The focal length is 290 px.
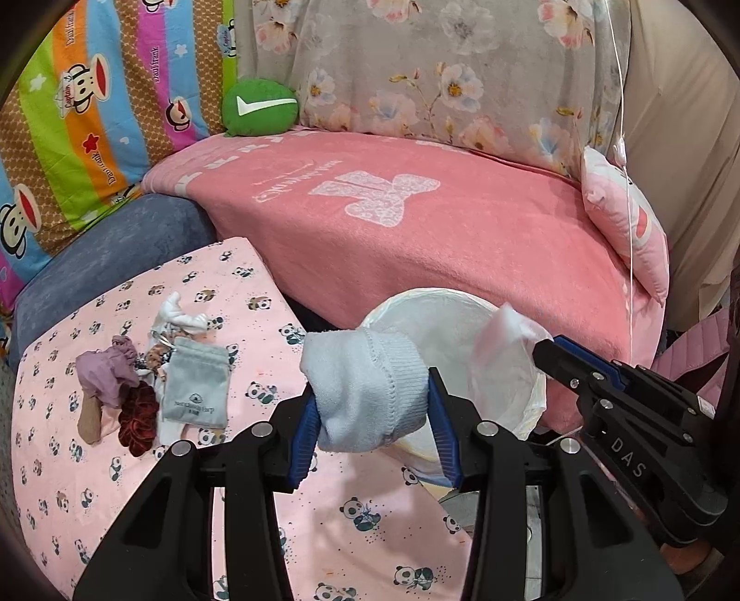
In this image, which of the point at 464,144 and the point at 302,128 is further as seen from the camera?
the point at 302,128

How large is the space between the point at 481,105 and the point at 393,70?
1.080ft

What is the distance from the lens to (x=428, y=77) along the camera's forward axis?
71.8 centimetres

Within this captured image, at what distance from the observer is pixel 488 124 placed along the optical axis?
0.753m

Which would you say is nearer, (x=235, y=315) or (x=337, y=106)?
(x=235, y=315)

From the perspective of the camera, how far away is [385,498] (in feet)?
0.703

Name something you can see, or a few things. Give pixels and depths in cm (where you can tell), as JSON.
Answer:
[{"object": "floral cover", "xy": [440, 70], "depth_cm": 68.1}, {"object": "panda-print sheet", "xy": [93, 486]}, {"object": "white bag", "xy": [444, 333], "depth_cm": 43.8}, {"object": "striped monkey-print cover", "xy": [83, 116]}, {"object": "green round cushion", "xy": [259, 107], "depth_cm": 92.3}, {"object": "pink pillow", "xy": [625, 231]}]

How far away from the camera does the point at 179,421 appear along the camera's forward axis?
22.8 cm

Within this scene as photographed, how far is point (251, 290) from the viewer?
0.397m

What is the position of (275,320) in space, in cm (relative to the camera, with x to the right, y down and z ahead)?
(-13.4, 2.3, 36.0)

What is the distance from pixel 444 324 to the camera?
0.428m

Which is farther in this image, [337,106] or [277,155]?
[337,106]

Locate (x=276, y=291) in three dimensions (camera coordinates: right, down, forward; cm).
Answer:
(-14.8, -1.8, 40.4)

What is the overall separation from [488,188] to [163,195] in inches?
38.62

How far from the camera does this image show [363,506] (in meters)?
0.208

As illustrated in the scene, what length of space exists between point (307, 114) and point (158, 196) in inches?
27.97

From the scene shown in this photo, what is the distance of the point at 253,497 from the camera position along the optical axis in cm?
5.0

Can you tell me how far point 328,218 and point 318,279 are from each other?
128 millimetres
